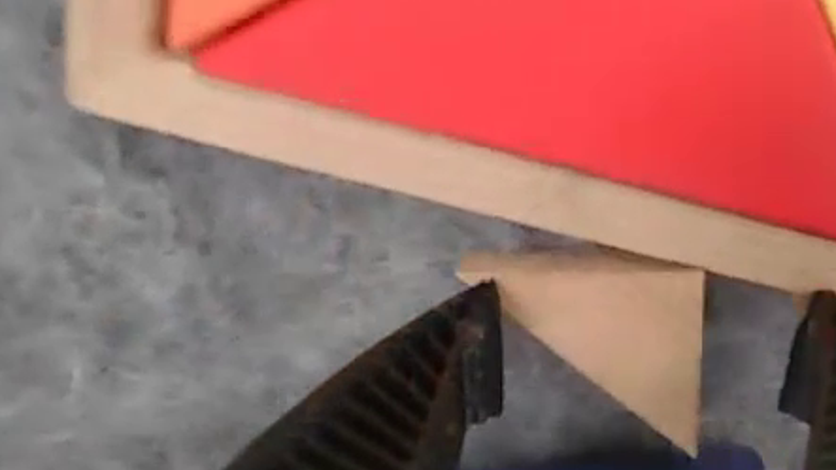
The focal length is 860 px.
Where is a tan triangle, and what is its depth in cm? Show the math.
Position in the image: (619, 331)
Edges: (571, 365), (653, 259)
Apparent size = √((653 - 571)² + (365 - 259)²) = 134 px
Physical size ≈ 2.0 cm
Depth = focal length · physical size / apparent size = 860 · 2.0 / 134 = 12.8 cm
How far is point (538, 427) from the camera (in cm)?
14.4
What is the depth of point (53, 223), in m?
0.120
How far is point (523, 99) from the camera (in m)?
0.104
